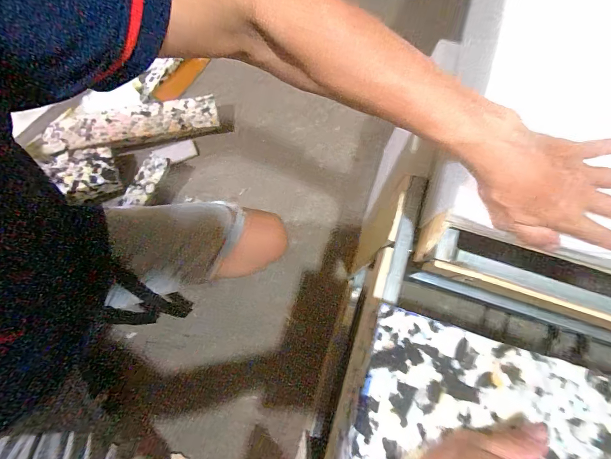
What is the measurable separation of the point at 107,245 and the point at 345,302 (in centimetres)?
47.2

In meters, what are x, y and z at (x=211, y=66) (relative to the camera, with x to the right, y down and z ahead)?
(-0.253, -0.440, 0.871)

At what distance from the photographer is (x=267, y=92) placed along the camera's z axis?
2.934ft

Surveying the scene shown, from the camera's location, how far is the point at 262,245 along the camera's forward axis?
59.0 cm

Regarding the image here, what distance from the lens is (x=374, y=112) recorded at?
26.0 cm

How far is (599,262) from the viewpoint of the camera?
1.072 ft

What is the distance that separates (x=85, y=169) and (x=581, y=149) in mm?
900

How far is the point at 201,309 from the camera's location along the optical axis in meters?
0.729

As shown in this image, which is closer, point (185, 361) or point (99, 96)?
point (185, 361)

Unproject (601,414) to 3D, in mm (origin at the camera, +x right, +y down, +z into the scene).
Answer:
(260, 162, 283)

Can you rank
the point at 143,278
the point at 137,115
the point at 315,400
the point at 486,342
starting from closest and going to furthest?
the point at 486,342 → the point at 143,278 → the point at 315,400 → the point at 137,115

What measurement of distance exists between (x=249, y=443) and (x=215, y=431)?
76 millimetres

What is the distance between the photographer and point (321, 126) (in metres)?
0.875

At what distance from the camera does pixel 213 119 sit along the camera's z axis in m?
0.837

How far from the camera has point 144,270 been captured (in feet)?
1.719

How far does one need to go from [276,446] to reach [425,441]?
1.624 feet

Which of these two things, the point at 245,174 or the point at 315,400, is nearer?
the point at 315,400

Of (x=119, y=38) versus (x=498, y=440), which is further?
(x=498, y=440)

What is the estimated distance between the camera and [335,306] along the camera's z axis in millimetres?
726

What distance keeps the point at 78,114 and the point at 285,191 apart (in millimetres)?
529

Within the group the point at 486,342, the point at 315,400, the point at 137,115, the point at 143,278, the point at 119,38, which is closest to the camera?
the point at 119,38

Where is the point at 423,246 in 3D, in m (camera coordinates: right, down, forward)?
(0.144, 0.021, 0.394)

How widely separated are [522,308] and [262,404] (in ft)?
1.734
